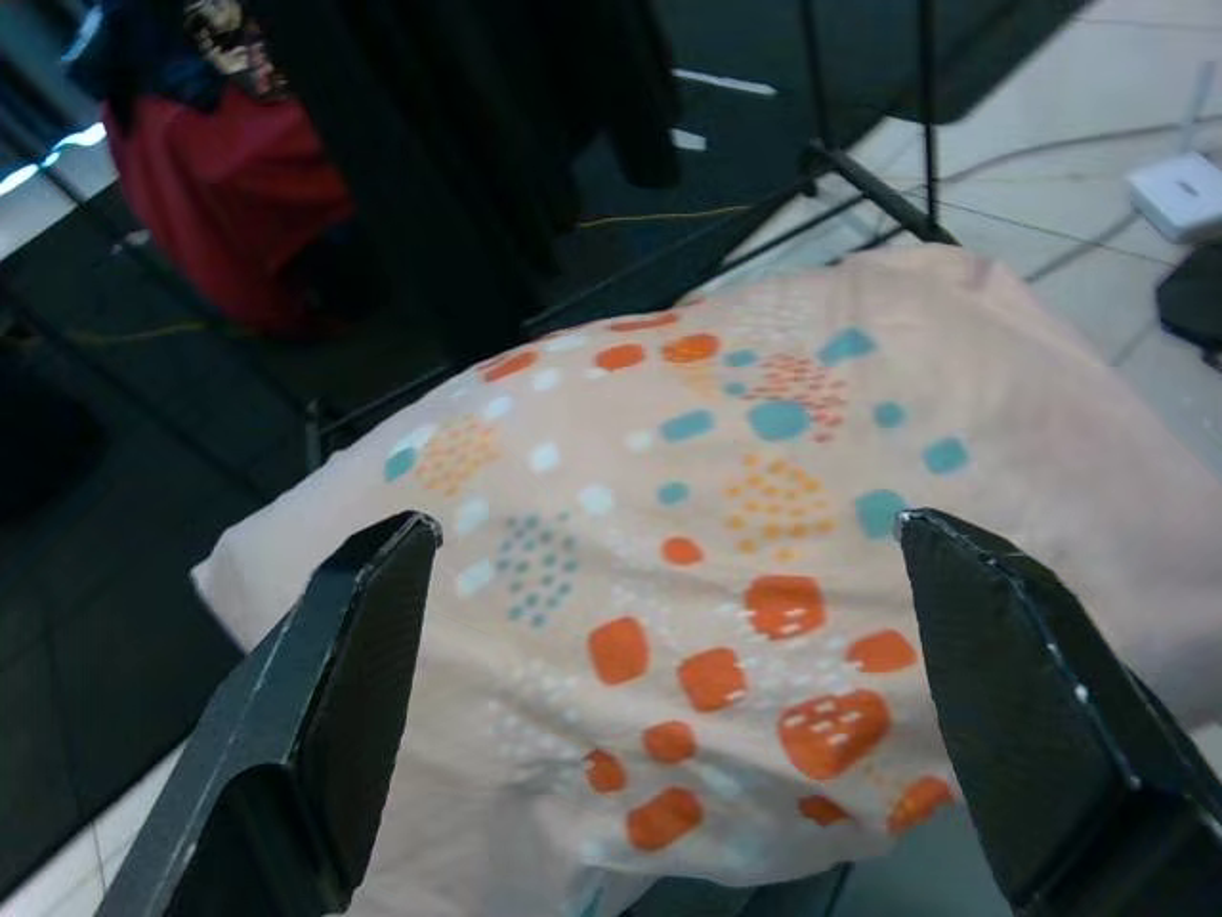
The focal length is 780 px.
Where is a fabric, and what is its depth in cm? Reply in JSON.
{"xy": [673, 677], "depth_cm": 37.3}
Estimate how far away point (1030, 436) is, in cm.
42.0
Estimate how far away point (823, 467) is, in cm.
41.6
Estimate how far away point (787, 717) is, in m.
0.352
